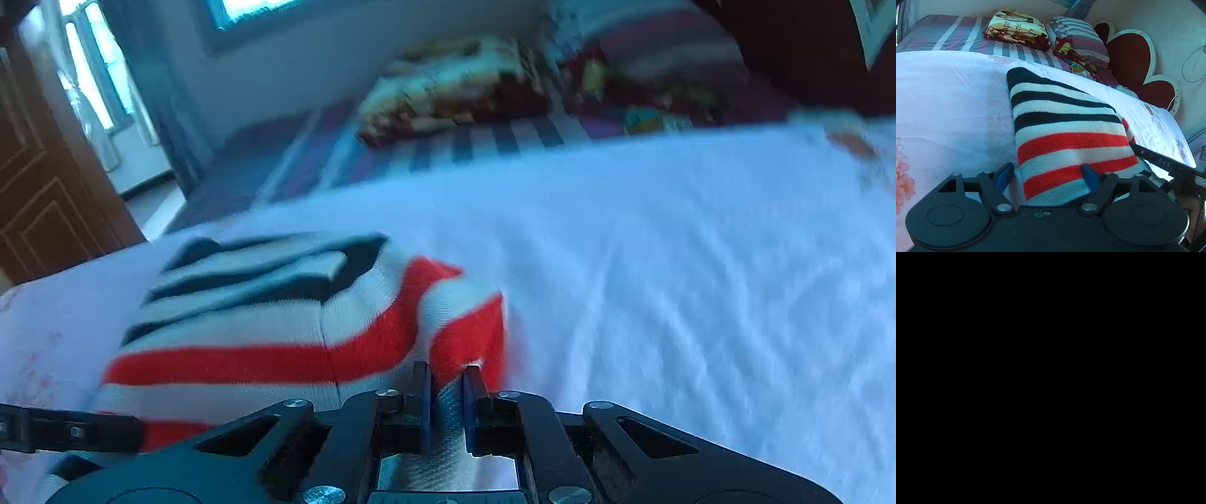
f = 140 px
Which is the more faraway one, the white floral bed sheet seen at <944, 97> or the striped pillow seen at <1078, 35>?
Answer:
the striped pillow
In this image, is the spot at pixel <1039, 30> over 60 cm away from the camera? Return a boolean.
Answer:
true
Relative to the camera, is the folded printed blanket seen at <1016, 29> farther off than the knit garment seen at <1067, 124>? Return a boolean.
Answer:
true
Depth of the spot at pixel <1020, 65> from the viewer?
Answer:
25.6 cm
